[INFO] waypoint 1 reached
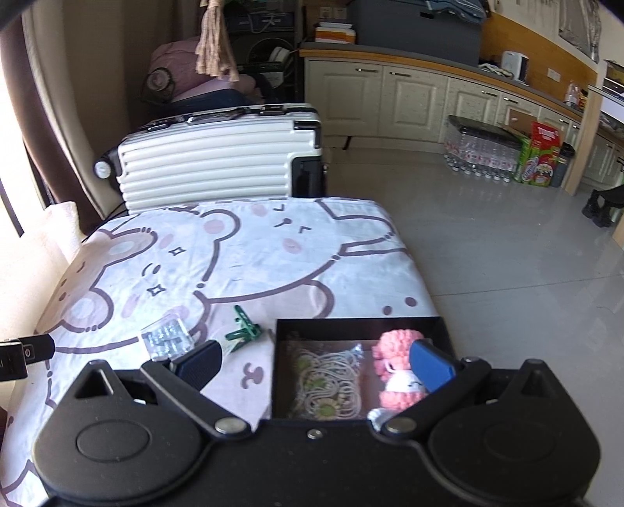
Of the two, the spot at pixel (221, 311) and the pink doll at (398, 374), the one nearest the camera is the pink doll at (398, 374).
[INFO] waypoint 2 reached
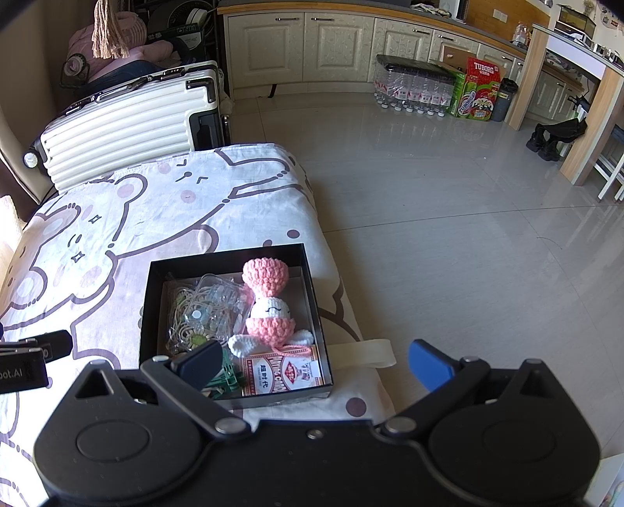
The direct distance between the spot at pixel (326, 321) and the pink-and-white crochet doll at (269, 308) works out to 8.5 centimetres.
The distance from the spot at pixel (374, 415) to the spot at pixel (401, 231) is 49.2 centimetres.
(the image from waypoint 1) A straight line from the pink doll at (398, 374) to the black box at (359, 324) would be 7.0 centimetres long.
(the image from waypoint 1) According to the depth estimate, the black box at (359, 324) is 31.2 centimetres from the camera.
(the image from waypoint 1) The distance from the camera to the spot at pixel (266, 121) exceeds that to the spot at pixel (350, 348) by 17.9 centimetres.
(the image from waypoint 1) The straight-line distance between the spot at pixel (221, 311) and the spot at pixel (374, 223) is 32.2 centimetres.
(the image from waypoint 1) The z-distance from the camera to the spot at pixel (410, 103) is 116.9 centimetres.
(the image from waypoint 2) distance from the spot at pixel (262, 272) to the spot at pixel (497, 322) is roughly 51.7 centimetres
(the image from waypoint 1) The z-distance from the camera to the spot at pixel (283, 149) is 53.0 centimetres.
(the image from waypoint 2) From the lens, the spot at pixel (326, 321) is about 35.5 centimetres away.
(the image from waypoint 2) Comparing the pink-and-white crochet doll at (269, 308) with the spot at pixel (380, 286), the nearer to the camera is the pink-and-white crochet doll at (269, 308).
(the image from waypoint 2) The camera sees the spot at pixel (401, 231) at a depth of 68.4 centimetres.
